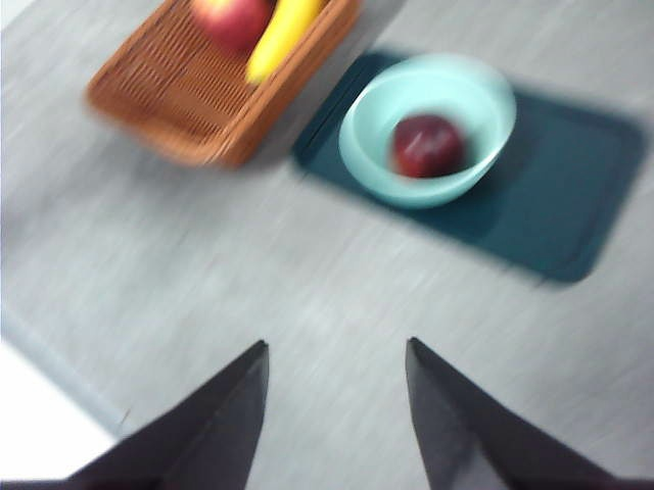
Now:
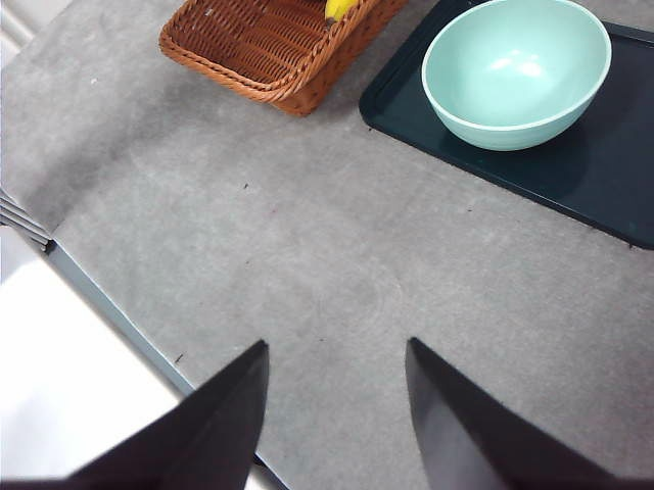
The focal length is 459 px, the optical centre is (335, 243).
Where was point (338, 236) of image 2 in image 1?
[280, 283]
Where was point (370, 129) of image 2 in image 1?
[302, 178]
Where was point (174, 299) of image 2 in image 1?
[116, 358]
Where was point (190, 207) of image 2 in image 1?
[127, 261]
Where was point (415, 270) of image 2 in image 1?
[354, 312]
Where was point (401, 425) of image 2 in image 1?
[350, 464]
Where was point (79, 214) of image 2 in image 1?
[11, 273]
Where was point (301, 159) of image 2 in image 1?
[239, 209]
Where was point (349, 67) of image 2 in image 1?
[280, 119]
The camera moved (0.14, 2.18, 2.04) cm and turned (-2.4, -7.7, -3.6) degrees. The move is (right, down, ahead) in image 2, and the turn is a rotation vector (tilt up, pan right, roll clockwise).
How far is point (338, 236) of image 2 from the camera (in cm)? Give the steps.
In image 1: (280, 283)
Lens distortion: small
With the camera's turn undone = (280, 283) rotated by (2.4, 7.7, 3.6) degrees = (340, 262)
Parallax in y = 262 - 236 = 26 px
Pixels from centre = 262 - 243 = 19 px
Depth = (focal length · move down - pixels from centre · move ahead) / parallax = (459 · 2.18 - 19 · 2.04) / 26 = (1000.62 - 38.76) / 26 = 961.86 / 26 = 37.0 cm
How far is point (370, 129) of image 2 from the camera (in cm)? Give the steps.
In image 1: (302, 178)
Lens distortion: small
With the camera's turn undone = (302, 178) rotated by (2.4, 7.7, 3.6) degrees = (369, 158)
Parallax in y = 158 - 129 = 29 px
Pixels from centre = 158 - 243 = -85 px
Depth = (focal length · move down - pixels from centre · move ahead) / parallax = (459 · 2.18 - (-85) · 2.04) / 29 = (1000.62 - (-173.4)) / 29 = 1174.02 / 29 = 40.5 cm
